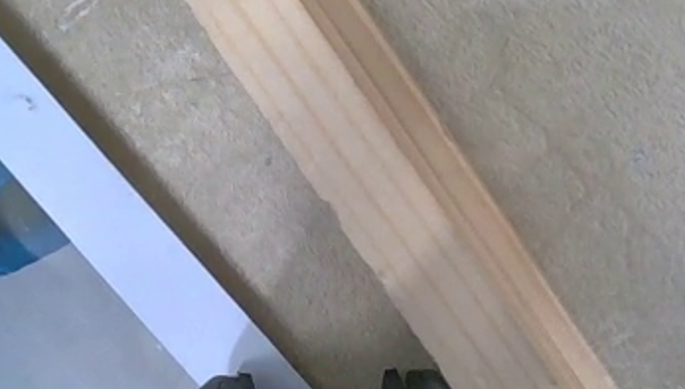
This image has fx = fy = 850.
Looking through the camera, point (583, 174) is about 5 inches away.
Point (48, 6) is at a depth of 6 inches.
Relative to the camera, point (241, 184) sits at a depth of 6 inches.
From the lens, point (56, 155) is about 6 inches away.
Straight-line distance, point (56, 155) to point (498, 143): 3 inches.
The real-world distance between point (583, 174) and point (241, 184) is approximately 2 inches.
